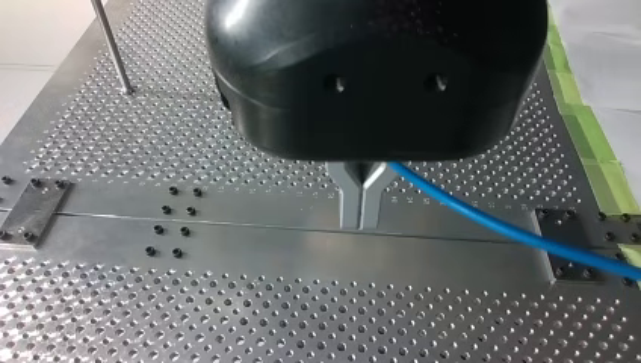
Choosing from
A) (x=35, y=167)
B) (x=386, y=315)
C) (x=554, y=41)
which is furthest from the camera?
(x=554, y=41)

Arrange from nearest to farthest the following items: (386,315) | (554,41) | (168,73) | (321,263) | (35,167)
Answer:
(386,315)
(321,263)
(35,167)
(168,73)
(554,41)

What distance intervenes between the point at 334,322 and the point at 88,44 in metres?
0.647

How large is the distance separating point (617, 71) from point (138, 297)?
812mm

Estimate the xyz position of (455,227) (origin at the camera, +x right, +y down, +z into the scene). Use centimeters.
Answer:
(15.5, 3.8, 54.9)

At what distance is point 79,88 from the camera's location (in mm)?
706

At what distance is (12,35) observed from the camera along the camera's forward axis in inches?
67.07

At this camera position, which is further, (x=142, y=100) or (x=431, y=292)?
(x=142, y=100)

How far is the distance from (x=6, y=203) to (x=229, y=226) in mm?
275

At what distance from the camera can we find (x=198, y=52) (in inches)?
30.54

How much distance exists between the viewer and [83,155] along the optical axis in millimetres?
615

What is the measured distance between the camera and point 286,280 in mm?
498

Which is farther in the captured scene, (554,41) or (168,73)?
(554,41)

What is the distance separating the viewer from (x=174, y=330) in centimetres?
46.0

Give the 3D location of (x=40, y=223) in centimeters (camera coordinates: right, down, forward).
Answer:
(-33.2, 3.2, 53.5)

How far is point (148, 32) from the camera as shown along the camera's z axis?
2.661ft

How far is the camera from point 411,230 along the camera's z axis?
54.6cm

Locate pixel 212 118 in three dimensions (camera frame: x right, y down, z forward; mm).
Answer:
(-164, -112, 667)

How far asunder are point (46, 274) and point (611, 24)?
1020 millimetres

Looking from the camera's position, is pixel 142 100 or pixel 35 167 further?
pixel 142 100

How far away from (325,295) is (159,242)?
0.201 meters

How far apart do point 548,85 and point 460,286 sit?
416 millimetres

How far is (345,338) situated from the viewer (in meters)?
0.457
